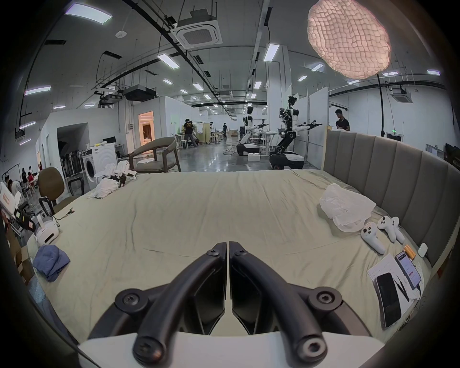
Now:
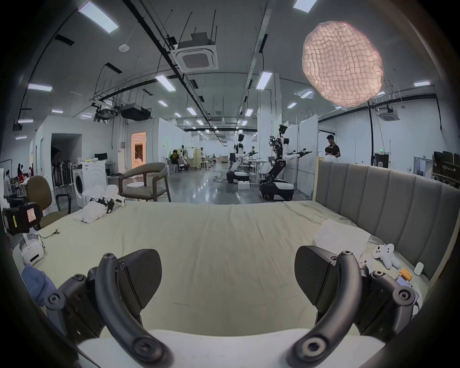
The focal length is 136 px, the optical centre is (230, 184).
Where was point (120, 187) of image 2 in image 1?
[131, 164]
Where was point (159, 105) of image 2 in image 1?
[164, 83]
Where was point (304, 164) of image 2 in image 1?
[315, 137]
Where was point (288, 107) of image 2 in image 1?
[298, 80]
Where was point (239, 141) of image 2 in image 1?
[248, 113]
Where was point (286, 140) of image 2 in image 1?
[296, 111]
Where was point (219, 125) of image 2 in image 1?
[227, 99]
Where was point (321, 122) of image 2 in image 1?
[332, 96]
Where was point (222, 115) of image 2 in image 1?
[230, 89]
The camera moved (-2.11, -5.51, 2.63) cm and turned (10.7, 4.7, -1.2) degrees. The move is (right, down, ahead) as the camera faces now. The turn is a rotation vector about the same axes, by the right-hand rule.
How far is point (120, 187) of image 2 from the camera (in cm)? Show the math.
Match in image 1: (131, 164)
Lens distortion: too large to triangulate
Estimated depth ≈ 133.6 cm
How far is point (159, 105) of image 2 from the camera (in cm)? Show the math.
Match in image 1: (164, 83)
Lens distortion: too large to triangulate
Estimated depth ≈ 624.9 cm
